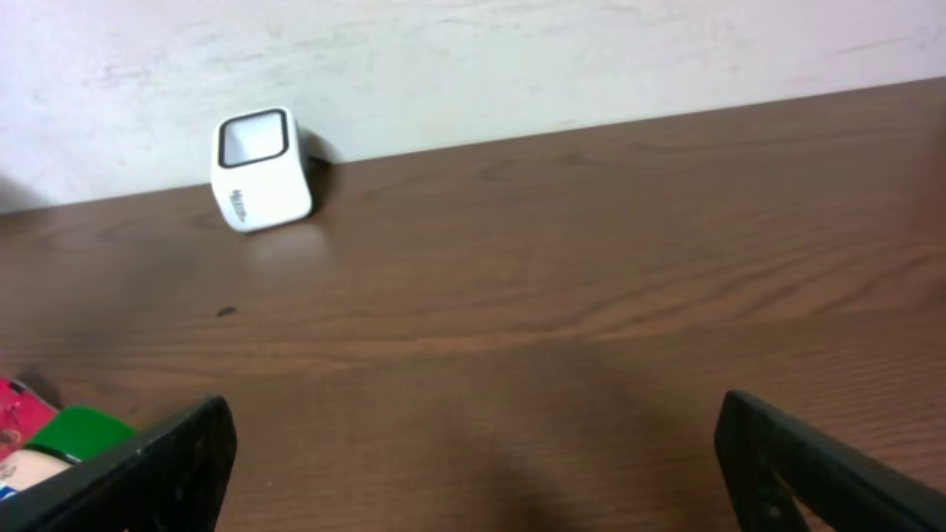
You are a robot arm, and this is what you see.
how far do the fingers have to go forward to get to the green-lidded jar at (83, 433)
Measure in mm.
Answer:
89 millimetres
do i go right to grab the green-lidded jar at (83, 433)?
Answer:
no
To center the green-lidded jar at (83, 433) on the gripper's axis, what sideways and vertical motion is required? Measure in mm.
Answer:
left: 174 millimetres / down: 87 millimetres
